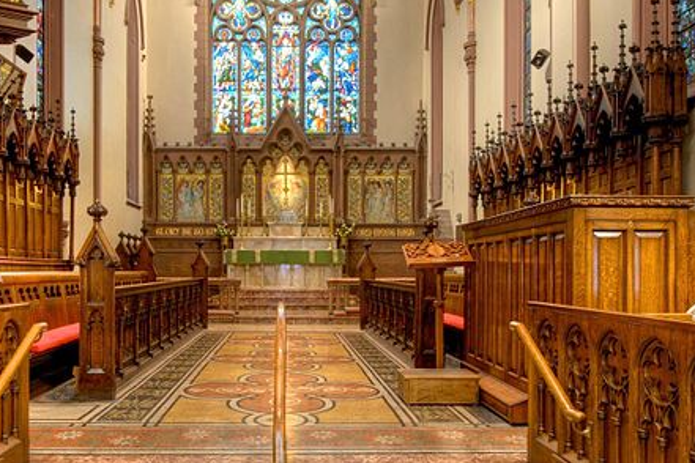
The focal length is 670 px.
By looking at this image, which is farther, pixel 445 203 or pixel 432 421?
pixel 445 203

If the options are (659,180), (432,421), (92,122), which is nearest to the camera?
(432,421)

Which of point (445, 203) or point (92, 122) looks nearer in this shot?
point (92, 122)

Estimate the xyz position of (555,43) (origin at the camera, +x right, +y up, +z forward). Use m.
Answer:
(3.04, 2.79, 10.32)

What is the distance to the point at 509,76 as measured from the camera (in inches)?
496

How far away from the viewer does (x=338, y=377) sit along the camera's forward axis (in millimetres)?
6411

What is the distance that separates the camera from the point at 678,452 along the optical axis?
8.27ft

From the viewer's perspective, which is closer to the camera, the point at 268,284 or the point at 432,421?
the point at 432,421

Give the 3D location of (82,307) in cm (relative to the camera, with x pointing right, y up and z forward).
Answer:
(-222, -64, 537)

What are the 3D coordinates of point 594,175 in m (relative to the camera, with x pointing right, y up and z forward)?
(2.86, 0.65, 8.18)

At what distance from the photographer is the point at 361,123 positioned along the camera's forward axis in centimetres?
1974

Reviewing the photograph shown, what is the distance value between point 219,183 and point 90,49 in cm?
534

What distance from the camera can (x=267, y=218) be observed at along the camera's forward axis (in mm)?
17766

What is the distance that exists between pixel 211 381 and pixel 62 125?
7.52 metres

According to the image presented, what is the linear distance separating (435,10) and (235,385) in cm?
1499

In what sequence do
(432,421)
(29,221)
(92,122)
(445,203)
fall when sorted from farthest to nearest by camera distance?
(445,203), (92,122), (29,221), (432,421)

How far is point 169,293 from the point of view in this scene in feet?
27.3

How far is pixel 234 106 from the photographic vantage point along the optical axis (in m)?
19.5

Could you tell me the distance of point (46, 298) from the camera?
667 centimetres

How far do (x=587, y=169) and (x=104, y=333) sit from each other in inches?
233

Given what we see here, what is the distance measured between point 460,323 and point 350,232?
1019 cm

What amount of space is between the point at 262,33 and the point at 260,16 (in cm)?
53

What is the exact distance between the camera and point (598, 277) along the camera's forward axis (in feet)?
13.4
